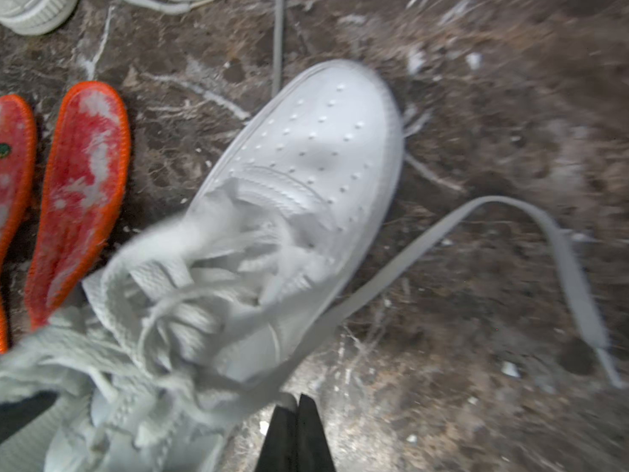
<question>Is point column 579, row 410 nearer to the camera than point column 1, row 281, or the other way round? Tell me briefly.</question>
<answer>Point column 579, row 410 is nearer the lens.</answer>
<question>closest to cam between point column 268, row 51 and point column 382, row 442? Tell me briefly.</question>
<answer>That would be point column 382, row 442.</answer>
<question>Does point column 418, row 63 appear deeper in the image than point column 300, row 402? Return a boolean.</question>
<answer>true</answer>
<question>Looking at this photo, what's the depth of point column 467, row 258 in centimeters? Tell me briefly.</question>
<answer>Point column 467, row 258 sits about 16.3 cm away.</answer>
